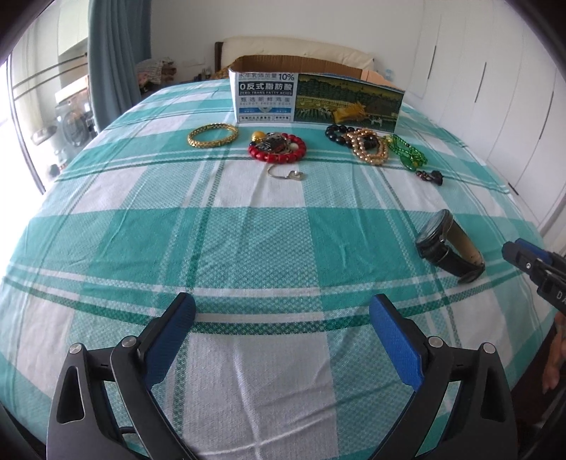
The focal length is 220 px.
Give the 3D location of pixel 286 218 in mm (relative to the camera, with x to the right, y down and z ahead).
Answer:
(4, -12, 165)

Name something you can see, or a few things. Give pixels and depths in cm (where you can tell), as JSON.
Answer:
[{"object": "black bead bracelet", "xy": [338, 134]}, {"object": "small metal hook", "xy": [287, 173], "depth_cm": 20.7}, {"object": "dark bead charm", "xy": [430, 176], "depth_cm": 23.0}, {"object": "red bead bracelet", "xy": [276, 148]}, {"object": "bed", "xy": [248, 226], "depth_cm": 15.7}, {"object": "gold bangle", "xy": [212, 135]}]

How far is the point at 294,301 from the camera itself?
12.2 cm

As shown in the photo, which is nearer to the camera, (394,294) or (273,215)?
(394,294)

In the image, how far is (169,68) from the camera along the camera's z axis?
1597 millimetres

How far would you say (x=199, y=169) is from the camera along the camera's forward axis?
204 mm

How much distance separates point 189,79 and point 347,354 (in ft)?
9.023

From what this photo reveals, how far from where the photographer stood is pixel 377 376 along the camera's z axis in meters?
0.092

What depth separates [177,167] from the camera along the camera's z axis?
0.205 meters

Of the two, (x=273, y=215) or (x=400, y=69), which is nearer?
(x=273, y=215)

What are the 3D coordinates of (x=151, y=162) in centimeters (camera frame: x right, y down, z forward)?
(-15.1, -8.4, 21.3)

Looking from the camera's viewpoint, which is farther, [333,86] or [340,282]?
[333,86]

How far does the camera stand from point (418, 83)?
6.006 feet

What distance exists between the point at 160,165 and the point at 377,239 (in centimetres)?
23.0

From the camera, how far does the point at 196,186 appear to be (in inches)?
7.31

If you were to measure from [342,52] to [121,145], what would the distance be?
2.470m

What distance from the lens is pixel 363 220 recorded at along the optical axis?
17.0 centimetres

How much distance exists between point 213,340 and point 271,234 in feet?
0.267
